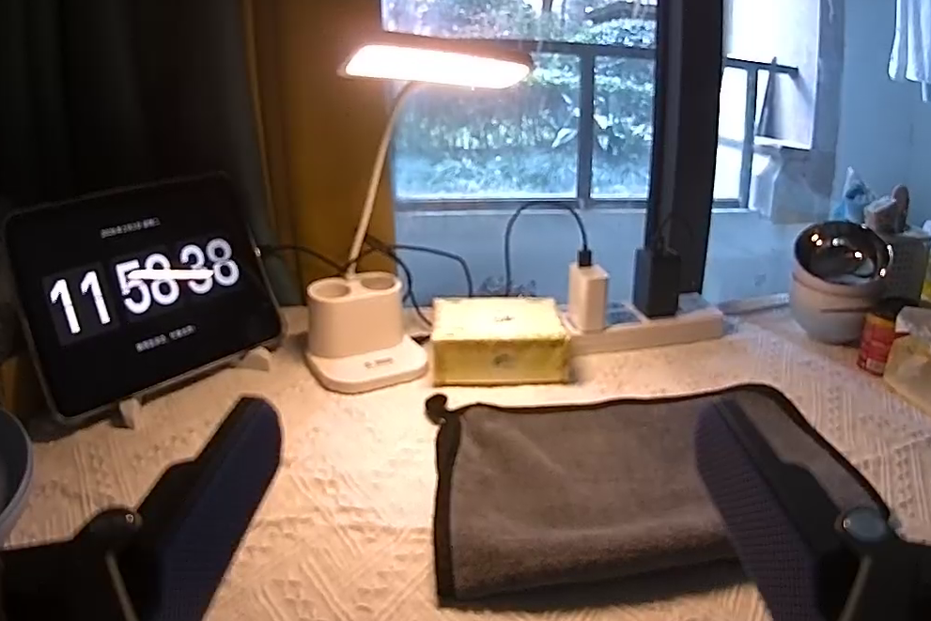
Question: in this photo, which way does the grey towel at (557,495) have to slide to end up at the desk lamp: right or left?
Answer: Left.

Question: Down or up in the picture: which way must the yellow box at (484,338) go to end up at the grey towel at (557,495)?
Answer: Down.

Question: To get the grey towel at (557,495) over to the desk lamp, would it have to move closer to the camera or farther from the camera?
Answer: Farther.

Question: On screen, is the desk lamp positioned down or up compared with the grey towel at (557,495)?
Answer: Up.

